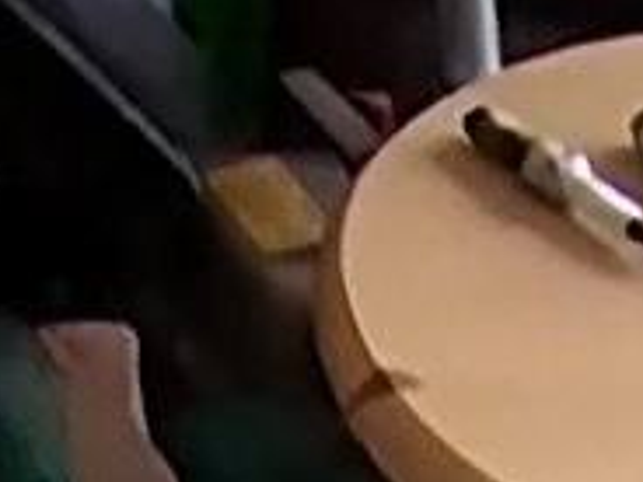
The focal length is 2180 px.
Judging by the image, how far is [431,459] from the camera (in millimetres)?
490

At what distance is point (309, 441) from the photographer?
0.926 m

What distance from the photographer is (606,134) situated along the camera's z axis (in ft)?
1.991

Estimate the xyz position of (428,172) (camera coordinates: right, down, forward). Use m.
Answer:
(0.029, -0.019, 0.597)

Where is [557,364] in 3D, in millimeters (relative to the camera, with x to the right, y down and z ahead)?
(57, 30, 522)

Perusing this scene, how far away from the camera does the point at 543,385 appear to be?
0.514 meters

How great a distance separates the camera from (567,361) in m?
0.524

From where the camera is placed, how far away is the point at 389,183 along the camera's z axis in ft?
1.945

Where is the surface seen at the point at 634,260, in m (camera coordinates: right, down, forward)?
(0.080, 0.005, 0.556)

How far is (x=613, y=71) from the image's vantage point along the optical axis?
63.6 centimetres

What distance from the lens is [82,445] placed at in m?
0.871

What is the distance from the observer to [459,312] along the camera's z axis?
0.534m

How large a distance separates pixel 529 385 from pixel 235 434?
16.54 inches
